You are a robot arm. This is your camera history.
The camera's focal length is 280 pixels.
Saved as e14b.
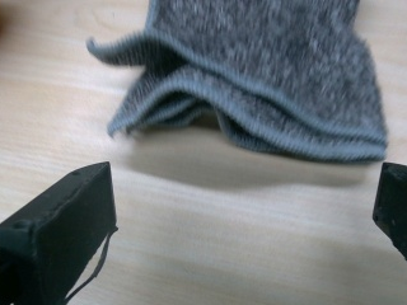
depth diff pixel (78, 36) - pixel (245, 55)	7.1 cm
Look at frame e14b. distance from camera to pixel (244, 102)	10.7 cm
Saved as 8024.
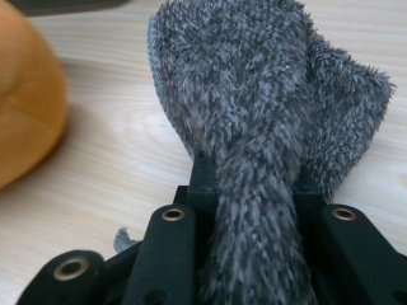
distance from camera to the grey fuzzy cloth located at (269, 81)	9.2 cm
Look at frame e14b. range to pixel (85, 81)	16.3 cm
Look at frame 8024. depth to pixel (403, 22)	19.5 cm
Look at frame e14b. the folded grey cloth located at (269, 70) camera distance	11.2 cm
